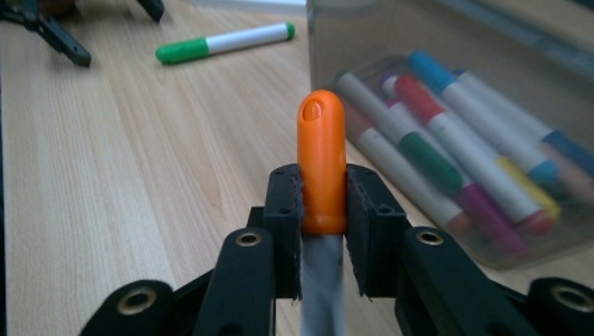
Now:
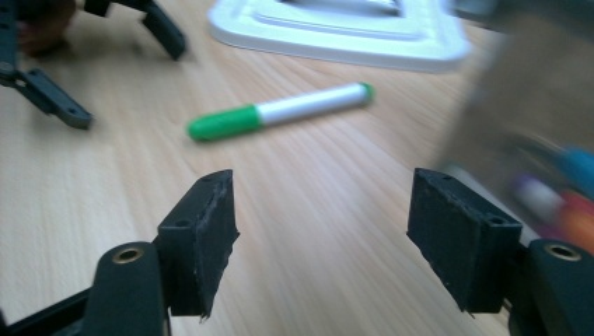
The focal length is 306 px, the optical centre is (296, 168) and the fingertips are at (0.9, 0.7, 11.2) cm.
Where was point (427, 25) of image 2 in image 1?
out of view
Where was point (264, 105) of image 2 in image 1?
[212, 38]
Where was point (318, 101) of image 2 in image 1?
[253, 36]
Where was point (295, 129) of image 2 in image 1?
[235, 56]
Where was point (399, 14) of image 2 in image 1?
out of view
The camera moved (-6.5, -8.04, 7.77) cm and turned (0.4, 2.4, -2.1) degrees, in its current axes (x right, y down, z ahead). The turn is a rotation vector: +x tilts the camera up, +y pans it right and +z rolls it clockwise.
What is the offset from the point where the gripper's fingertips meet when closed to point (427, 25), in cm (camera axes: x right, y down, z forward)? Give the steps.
Same point in image 1: out of view, so can't triangulate
Estimated depth ≈ 29.7 cm
Right of the camera ≈ 12.9 cm
Down from the camera ≈ -14.0 cm
Offset = (right, down, depth) - fingertips = (12.9, -14.0, 29.7) - (0.9, 0.7, 11.2) = (12.0, -14.7, 18.5) cm
Would the fingertips close on that exact spot? no
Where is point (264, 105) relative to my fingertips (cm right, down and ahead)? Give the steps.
Same point in image 1: (212, 38)
Lens distortion: small
With the camera's turn undone = (212, 38) rotated by (-0.4, -2.4, 2.1) degrees = (203, 36)
Parallax in y = 36 - 105 = -69 px
Pixels from centre = 36 - 168 = -132 px
Depth = (focal length * move down - pixels from centre * move ahead) / parallax = (306 * (-8.04) - (-132) * 7.77) / (-69) = (-2460.24 - (-1025.64)) / (-69) = -1434.6 / (-69) = 20.8 cm
Right of the camera = (x - centre x) * depth / focal length = (264 - 296) * 20.8 / 306 = -2.2 cm
Down from the camera = (y - centre y) * depth / focal length = (105 - 168) * 20.8 / 306 = -4.3 cm
Offset = (right, down, depth) - fingertips = (-2.2, -4.3, 20.8) - (0.9, 0.7, 11.2) = (-3.1, -5.0, 9.6) cm
Would the fingertips close on that exact spot? no
